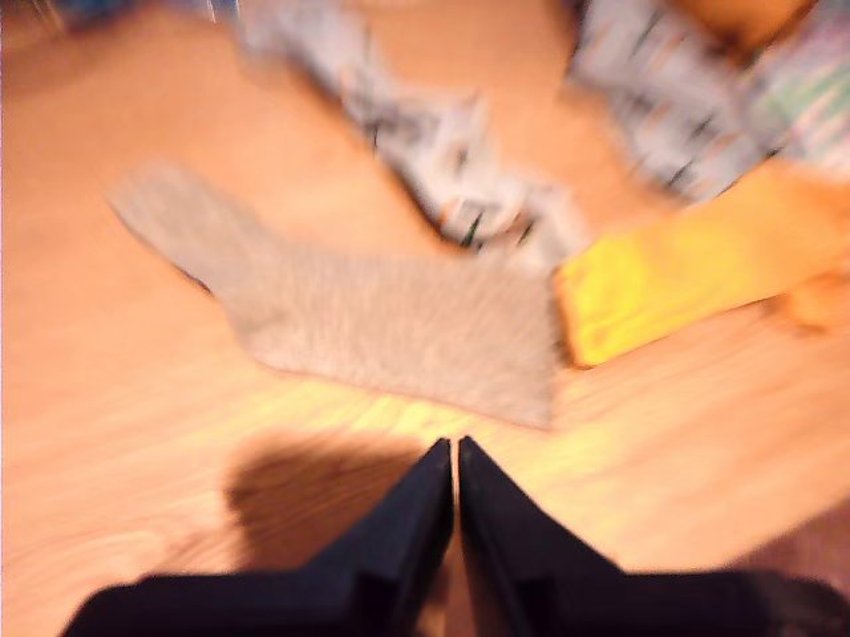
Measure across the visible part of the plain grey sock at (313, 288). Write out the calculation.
Real size ≈ 20.2 cm
Edges: (153, 248), (563, 352)
Apparent size = √((563 - 153)² + (352 - 248)²) = 423 px
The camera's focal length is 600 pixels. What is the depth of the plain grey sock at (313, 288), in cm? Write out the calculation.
Distance = focal length × real size / apparent size = 600 × 20.2 / 423 = 28.7 cm
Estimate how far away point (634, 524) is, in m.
0.254
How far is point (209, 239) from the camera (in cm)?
29.7
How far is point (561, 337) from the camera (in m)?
0.276
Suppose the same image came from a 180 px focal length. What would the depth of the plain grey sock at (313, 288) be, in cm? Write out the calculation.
Distance = focal length × real size / apparent size = 180 × 20.2 / 423 = 8.6 cm
